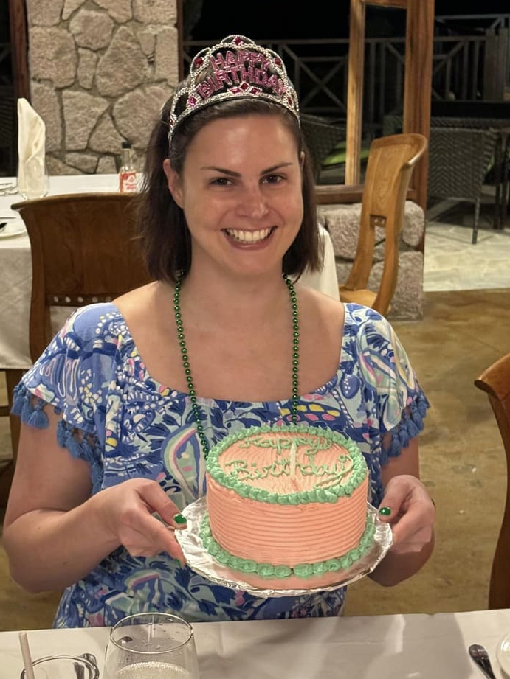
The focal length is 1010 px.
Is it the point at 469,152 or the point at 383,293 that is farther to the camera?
the point at 469,152

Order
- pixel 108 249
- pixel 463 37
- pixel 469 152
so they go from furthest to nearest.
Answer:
pixel 463 37 → pixel 469 152 → pixel 108 249

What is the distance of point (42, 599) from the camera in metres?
2.76

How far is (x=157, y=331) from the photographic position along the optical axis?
1516mm

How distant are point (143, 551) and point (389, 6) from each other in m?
4.43

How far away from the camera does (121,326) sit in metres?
1.51

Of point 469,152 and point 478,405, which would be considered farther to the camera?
point 469,152

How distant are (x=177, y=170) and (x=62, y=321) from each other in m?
1.45

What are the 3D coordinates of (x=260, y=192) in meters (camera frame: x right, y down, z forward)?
(0.01, -0.21, 1.42)

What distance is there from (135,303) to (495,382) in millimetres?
586

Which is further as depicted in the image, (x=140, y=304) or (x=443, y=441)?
(x=443, y=441)

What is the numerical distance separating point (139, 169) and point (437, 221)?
3.82 meters

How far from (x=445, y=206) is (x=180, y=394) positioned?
7.41 m

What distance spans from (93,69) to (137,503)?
3.98 m

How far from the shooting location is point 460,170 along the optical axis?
679 centimetres

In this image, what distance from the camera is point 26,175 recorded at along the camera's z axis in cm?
394

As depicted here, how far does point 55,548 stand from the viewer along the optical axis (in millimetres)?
1366

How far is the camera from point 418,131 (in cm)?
512

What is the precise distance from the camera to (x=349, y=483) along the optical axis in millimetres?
1125

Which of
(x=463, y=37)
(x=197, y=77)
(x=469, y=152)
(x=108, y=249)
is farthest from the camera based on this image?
(x=463, y=37)

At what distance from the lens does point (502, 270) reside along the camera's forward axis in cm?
633

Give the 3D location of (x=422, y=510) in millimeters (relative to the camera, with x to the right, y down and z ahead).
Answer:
(210, 215, 1272)

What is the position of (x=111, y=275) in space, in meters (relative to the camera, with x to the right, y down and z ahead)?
(-0.39, -0.17, 2.72)
